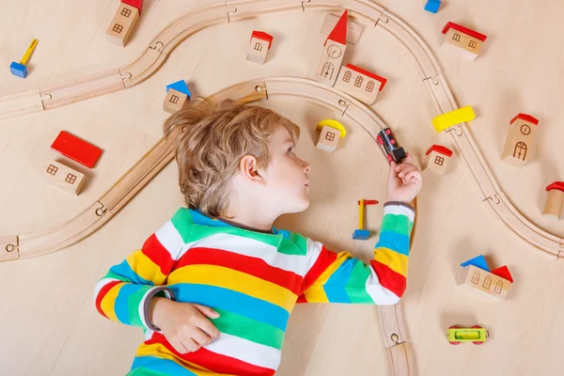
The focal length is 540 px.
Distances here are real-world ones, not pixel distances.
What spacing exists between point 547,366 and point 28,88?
4.22 ft

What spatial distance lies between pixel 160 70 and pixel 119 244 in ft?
1.36

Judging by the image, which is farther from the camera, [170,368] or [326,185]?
[326,185]

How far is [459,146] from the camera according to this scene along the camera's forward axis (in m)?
1.23

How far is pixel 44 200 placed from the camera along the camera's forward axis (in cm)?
116

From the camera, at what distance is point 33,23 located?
4.21 ft

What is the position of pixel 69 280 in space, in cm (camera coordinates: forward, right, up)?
(112, -44, -19)

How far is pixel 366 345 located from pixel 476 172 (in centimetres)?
46

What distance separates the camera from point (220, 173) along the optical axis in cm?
103

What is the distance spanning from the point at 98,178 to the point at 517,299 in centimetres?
95

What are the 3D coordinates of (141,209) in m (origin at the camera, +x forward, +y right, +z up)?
(1.17, -0.31, -0.05)

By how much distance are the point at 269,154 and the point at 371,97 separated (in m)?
0.33

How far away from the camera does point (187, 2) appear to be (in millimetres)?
1309

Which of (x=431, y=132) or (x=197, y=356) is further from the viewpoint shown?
(x=431, y=132)

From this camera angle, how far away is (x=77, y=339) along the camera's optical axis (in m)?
1.10

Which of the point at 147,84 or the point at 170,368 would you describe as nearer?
the point at 170,368

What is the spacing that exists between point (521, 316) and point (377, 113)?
1.77 feet

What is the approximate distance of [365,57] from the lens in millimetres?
1287

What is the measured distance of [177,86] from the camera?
1.21 m

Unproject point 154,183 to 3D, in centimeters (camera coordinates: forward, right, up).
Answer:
(119, -28, 1)

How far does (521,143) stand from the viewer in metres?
1.20
